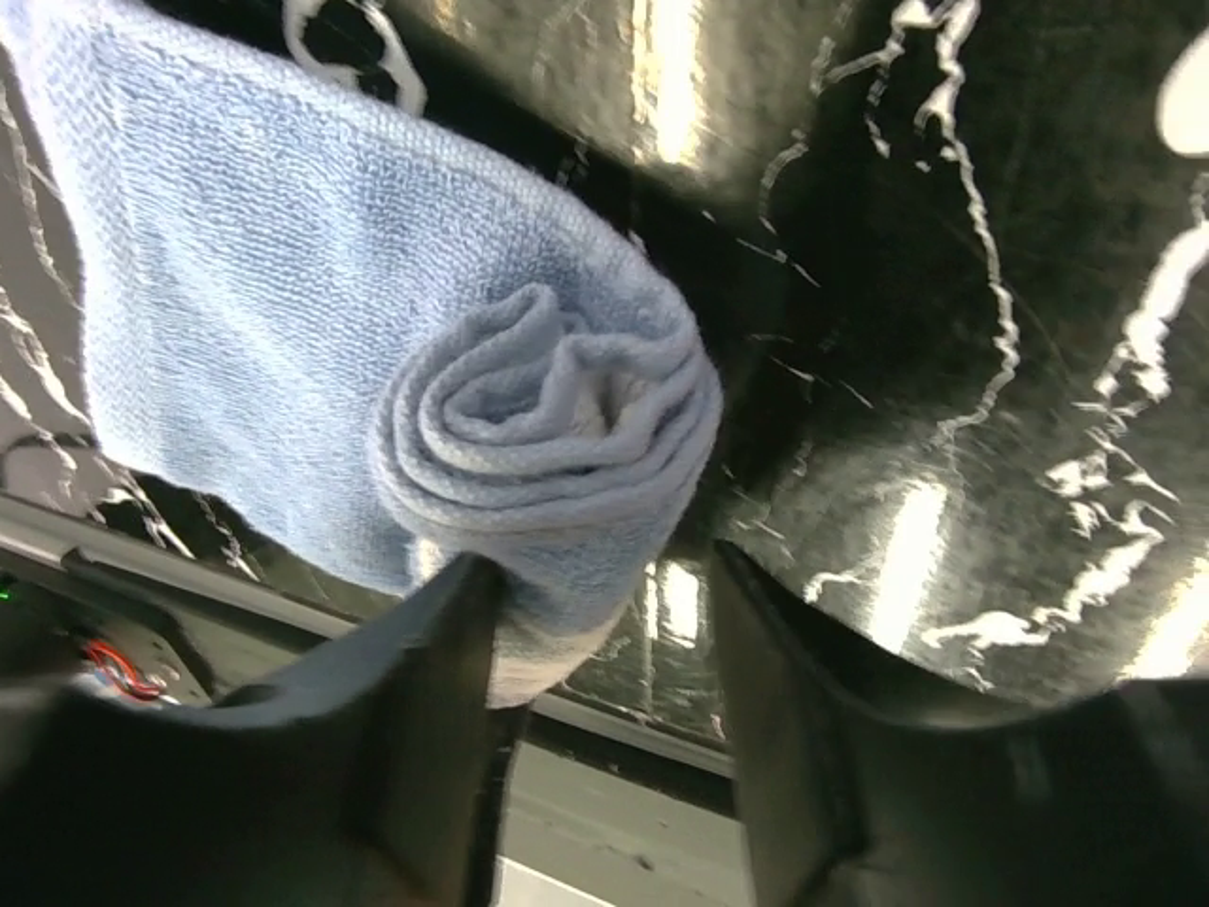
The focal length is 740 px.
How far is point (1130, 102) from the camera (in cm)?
8.7
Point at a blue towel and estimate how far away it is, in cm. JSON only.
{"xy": [363, 335], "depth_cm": 14.9}
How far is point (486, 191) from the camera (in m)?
0.121
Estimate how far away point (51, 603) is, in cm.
36.0
